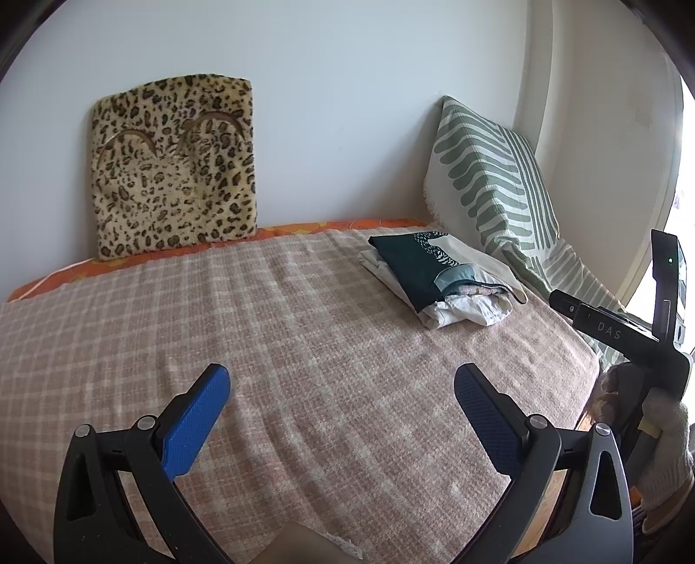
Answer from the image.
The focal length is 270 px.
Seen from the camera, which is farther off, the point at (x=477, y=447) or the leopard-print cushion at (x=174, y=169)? The leopard-print cushion at (x=174, y=169) sits farther back.
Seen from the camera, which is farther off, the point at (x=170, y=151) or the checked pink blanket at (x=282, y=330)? The point at (x=170, y=151) sits farther back.
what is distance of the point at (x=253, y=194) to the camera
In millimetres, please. Estimated at 507mm.
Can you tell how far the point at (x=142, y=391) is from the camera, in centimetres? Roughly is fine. Approximately 21cm.
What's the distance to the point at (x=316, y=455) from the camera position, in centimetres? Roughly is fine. The camera is 21cm from the point at (x=316, y=455).
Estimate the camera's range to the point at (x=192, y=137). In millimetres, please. Close to 401mm.
